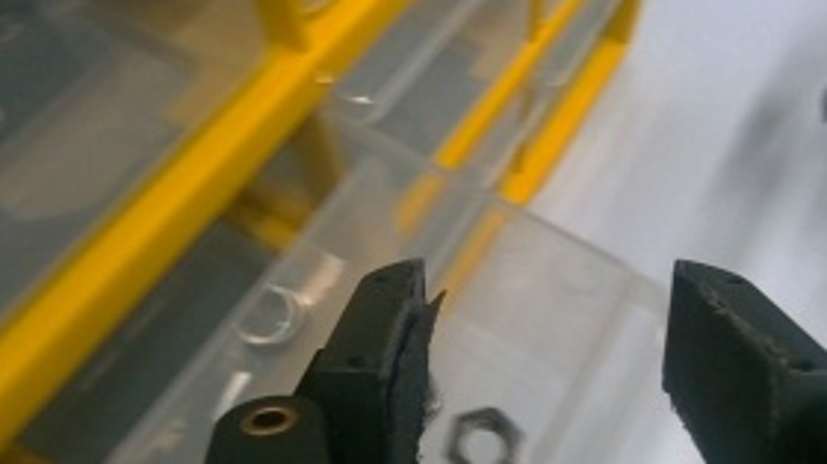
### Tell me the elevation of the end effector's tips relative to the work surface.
21.6 centimeters.

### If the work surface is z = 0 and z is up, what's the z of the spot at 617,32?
3.1 centimeters.

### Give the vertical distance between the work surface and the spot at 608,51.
2.3 centimeters.

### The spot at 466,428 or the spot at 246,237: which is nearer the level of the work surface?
The spot at 466,428.

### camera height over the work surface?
31.9 centimeters.

